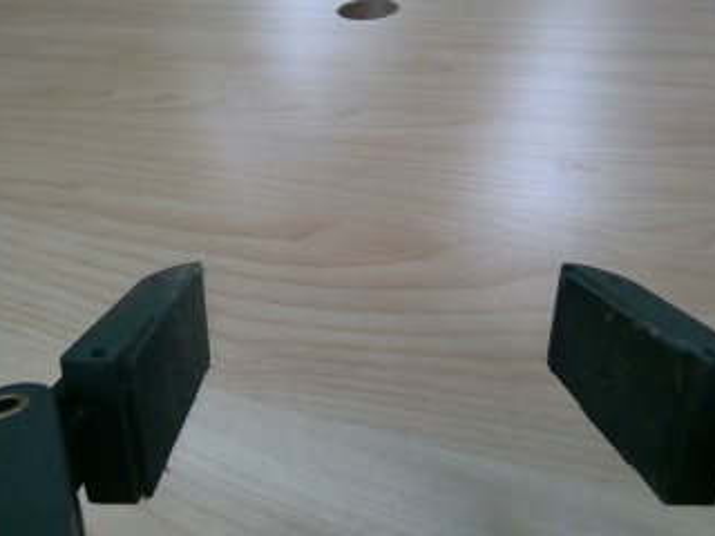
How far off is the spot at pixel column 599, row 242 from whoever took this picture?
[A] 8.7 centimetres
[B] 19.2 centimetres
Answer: B
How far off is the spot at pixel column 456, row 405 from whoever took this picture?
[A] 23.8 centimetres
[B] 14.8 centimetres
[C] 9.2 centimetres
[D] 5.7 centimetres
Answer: B
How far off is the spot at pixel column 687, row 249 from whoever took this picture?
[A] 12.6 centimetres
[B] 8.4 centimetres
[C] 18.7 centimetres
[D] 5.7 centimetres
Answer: C
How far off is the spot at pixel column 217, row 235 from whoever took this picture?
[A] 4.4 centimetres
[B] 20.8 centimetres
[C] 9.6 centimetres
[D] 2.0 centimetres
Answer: B
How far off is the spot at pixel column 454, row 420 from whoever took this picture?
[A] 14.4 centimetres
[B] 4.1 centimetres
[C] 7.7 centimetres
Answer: A
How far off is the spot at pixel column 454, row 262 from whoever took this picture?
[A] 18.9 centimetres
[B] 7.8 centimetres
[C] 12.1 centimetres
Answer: A
